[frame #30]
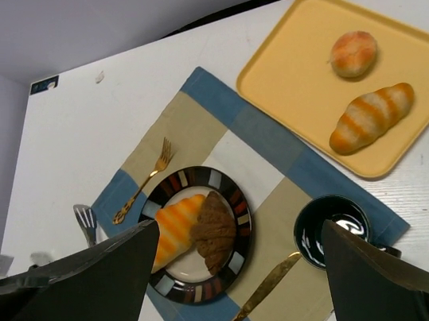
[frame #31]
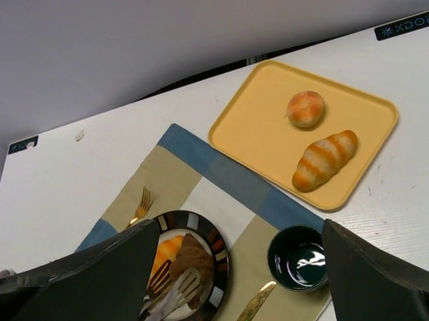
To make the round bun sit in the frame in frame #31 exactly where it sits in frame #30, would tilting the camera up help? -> No.
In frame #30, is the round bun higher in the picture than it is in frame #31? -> Yes.
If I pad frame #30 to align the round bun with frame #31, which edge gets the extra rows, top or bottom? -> Top.
